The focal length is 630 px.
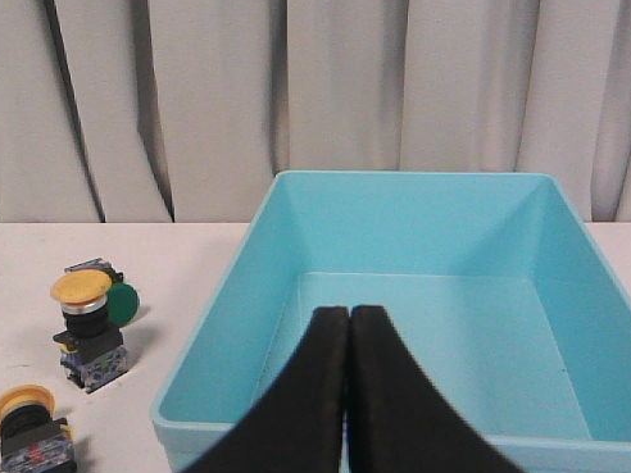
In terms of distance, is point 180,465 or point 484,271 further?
point 484,271

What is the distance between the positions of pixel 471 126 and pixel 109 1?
36.3cm

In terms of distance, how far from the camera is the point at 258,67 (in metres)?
0.614

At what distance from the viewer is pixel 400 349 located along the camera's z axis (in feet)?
0.309

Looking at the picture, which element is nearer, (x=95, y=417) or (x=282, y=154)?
(x=95, y=417)

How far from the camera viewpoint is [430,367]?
47.0cm

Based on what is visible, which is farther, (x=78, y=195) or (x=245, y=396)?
(x=78, y=195)

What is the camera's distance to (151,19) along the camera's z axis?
59.0cm

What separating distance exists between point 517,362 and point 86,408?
308mm

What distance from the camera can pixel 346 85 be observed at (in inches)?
24.43

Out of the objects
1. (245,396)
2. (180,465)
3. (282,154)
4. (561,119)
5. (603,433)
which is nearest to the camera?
(180,465)

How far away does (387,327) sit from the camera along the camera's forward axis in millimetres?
103

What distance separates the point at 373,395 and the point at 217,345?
30.5cm

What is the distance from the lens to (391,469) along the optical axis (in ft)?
0.212

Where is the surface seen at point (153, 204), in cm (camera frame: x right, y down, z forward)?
(-17.8, -3.6, 70.6)

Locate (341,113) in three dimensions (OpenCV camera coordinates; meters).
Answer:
(0.027, -0.125, 0.633)

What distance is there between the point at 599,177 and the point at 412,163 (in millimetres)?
200

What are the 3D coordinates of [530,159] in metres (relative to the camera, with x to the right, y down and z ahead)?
(0.223, -0.080, 0.642)

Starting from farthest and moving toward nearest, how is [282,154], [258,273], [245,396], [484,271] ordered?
[282,154], [484,271], [258,273], [245,396]

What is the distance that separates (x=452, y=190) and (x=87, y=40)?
0.367m

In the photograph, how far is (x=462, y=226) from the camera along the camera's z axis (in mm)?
553

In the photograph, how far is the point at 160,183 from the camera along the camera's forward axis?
69.7 centimetres

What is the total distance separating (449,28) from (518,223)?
191 millimetres
